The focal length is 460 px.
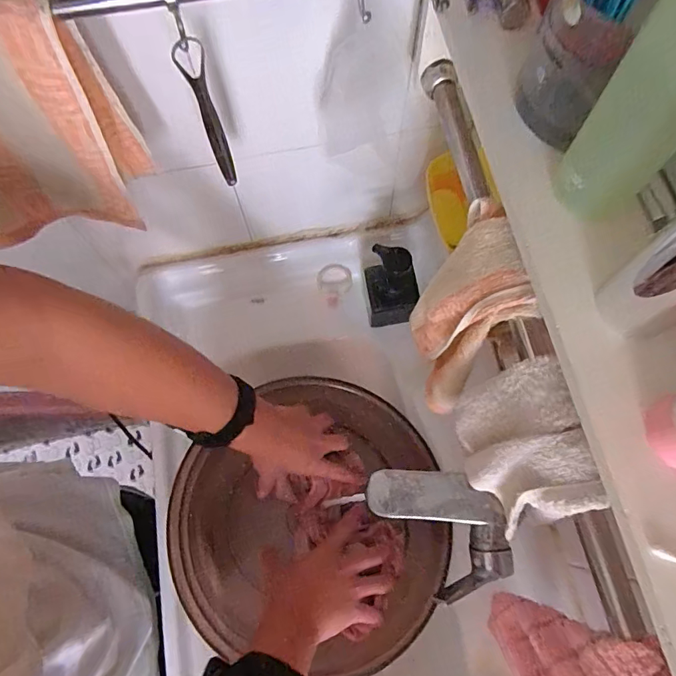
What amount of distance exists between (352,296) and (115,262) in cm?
33.2

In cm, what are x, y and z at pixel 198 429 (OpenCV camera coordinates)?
(-12.8, 8.5, 42.0)

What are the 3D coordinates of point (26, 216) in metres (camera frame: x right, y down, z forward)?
(-0.276, -0.107, 0.418)

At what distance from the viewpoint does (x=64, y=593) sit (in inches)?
15.99

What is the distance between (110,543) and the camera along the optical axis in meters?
0.524

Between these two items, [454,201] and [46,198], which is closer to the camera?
[46,198]

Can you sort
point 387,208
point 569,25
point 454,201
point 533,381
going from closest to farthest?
point 569,25 → point 533,381 → point 454,201 → point 387,208

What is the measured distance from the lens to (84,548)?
477 millimetres

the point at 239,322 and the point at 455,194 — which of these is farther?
the point at 239,322

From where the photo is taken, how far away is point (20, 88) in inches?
12.52

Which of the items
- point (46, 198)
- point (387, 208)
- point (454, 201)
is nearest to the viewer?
point (46, 198)

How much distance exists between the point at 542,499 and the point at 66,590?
0.419m

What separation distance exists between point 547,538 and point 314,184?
504 millimetres

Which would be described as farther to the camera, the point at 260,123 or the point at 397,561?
the point at 397,561

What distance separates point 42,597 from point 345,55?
1.748 ft

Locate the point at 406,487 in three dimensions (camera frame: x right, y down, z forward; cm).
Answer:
(5.7, 12.5, 37.9)

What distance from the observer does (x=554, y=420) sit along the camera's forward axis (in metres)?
0.295

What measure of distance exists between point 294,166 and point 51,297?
0.335 m

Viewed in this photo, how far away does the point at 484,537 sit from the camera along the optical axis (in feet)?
1.524

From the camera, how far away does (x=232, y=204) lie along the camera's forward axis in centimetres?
59.9

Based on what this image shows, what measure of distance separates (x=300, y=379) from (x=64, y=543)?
30.3 centimetres

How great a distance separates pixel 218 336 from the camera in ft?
2.250

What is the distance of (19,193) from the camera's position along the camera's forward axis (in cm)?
39.7
